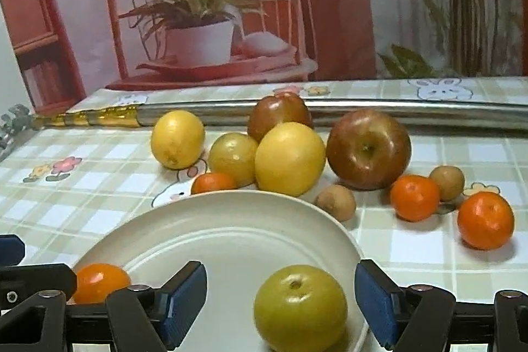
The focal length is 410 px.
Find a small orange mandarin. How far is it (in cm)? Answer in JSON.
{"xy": [100, 281], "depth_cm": 21.3}
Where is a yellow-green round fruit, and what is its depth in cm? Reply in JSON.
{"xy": [300, 309], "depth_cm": 18.9}
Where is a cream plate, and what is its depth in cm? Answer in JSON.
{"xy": [212, 228], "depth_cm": 30.8}
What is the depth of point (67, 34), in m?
0.82
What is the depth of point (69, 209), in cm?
38.3
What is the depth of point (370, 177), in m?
0.32
